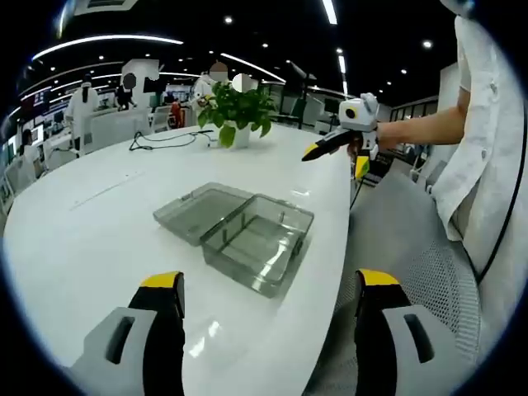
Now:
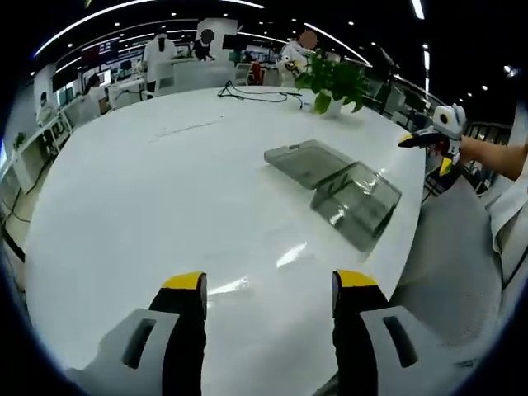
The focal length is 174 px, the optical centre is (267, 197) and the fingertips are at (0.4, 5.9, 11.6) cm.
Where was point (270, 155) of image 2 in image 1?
[160, 214]
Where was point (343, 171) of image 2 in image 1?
[237, 212]
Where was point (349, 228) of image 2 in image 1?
[253, 275]
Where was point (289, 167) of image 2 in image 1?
[178, 224]
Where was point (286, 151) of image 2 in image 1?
[178, 204]
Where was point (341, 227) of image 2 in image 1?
[242, 277]
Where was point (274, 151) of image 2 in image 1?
[164, 208]
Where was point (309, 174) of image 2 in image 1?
[196, 228]
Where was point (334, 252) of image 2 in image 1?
[239, 308]
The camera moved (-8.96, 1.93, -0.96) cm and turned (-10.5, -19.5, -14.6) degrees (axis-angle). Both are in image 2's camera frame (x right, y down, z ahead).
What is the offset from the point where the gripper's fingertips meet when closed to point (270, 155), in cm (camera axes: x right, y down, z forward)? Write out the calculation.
Match in image 1: (160, 214)
Lens distortion: too large to triangulate
Estimated depth ≈ 30.8 cm
Right of the camera = (x - centre x) × depth / focal length = (270 - 267) × 30.8 / 174 = 0.5 cm
Down from the camera = (y - centre y) × depth / focal length = (155 - 197) × 30.8 / 174 = -7.4 cm
Offset = (right, down, depth) - fingertips = (0.5, -7.4, 30.8) - (0.4, 5.9, 11.6) = (0.1, -13.3, 19.2) cm
Between the fingers? no
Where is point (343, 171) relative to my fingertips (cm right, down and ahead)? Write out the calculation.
Match in image 1: (237, 212)
Lens distortion: too large to triangulate
Estimated depth ≈ 29.1 cm
Right of the camera ≈ 13.8 cm
Down from the camera ≈ -4.7 cm
Offset = (right, down, depth) - fingertips = (13.8, -4.7, 29.1) - (0.4, 5.9, 11.6) = (13.4, -10.6, 17.5) cm
Between the fingers? no
